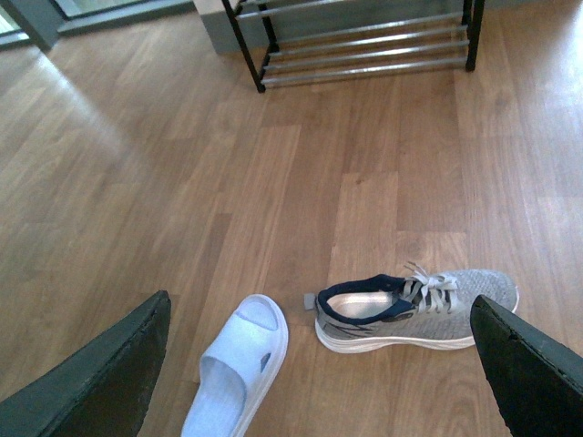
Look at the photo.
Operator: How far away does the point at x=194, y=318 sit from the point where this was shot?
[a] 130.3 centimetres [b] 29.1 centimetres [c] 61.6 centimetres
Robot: [c]
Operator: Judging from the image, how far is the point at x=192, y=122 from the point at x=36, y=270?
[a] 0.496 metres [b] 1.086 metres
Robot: [a]
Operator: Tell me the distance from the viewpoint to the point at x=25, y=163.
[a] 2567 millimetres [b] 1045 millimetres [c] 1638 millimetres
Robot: [b]
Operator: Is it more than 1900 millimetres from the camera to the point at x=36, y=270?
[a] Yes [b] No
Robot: [b]
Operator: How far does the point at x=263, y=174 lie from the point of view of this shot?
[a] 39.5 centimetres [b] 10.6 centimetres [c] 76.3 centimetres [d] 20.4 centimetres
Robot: [c]
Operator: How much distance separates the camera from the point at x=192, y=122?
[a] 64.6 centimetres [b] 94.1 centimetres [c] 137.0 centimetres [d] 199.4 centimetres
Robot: [b]
